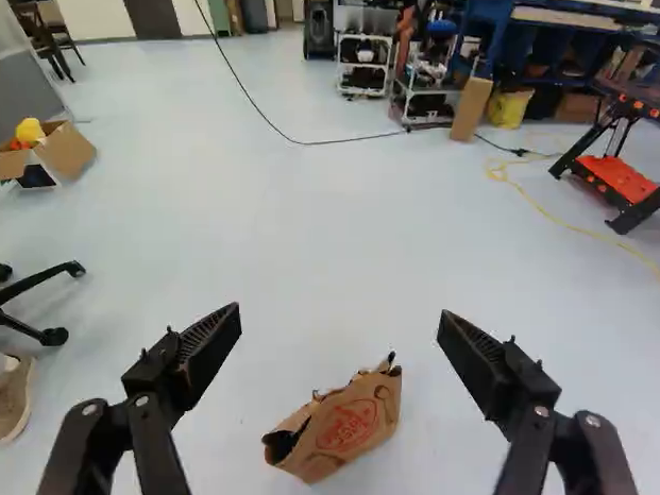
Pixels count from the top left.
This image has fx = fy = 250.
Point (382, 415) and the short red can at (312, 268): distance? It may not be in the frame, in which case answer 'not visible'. not visible
